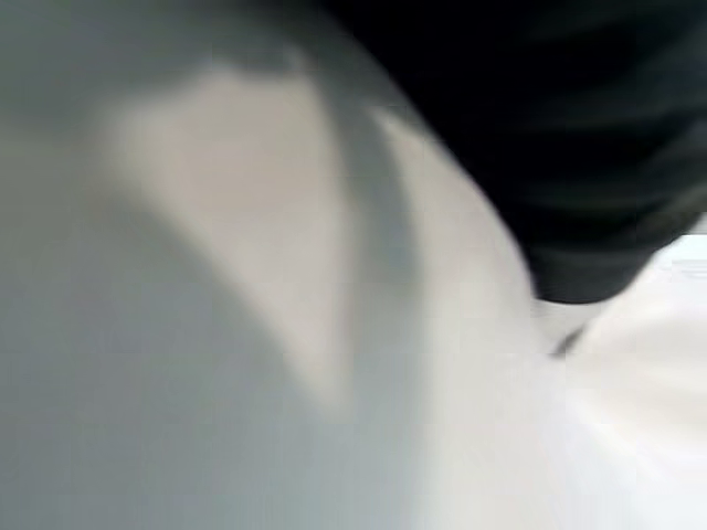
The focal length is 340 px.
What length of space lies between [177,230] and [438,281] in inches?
2.12

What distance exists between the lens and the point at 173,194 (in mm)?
70

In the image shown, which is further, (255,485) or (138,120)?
(138,120)

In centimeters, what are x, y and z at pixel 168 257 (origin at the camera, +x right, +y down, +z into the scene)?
(-3.7, -0.5, 6.6)

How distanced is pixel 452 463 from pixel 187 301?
6.1 centimetres

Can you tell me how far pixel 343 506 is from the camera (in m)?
0.061

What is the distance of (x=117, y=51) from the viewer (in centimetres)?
7.4

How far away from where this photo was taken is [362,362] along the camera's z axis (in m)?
0.063

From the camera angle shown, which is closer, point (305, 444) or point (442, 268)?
point (305, 444)

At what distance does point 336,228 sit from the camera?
0.068 m

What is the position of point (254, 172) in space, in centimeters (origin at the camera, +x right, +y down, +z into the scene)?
(-2.6, -2.7, 8.4)

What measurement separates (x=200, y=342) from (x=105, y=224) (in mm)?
33

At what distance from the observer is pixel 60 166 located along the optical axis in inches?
2.56

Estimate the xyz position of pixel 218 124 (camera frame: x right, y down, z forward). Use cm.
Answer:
(-3.2, -3.6, 7.8)

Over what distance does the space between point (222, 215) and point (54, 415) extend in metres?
0.044

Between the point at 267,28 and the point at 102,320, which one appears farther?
the point at 267,28

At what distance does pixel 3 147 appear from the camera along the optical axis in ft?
0.200

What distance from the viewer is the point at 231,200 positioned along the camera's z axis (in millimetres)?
78

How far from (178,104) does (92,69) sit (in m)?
0.017

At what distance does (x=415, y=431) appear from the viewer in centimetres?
6.3

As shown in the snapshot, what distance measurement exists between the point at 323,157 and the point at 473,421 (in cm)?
7.2
